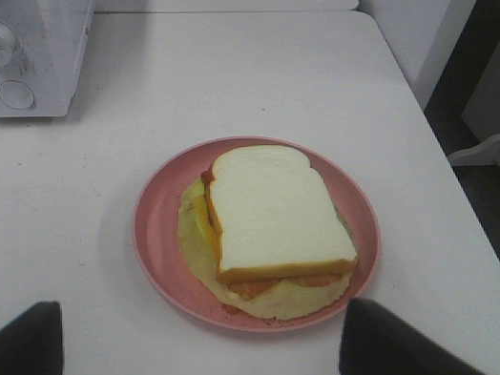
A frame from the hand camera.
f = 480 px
Determine the left-right offset of the sandwich at pixel (274, 215) from the fingertips. Report lengths in centimetres. A rough figure will do. Just the number. Use signs: + is right.
=> +6
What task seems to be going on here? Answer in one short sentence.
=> A gripper seems to be assembling or handling a sandwich.
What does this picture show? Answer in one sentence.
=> A sandwich topped with a slice of white bread sits on a round pink plate on a white surface, with dark blurry gripper tips at the bottom corners.
How far must the end effector move forward until its tips are level with the sandwich at pixel (274, 215)? Report lengths in centimetres. A rough figure will do. Just the number.
=> 26
Under 20 cm from my fingertips to the round pink plate at pixel (156, 239)?
=> No
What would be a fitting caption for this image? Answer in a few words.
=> Sandwich on a pink plate
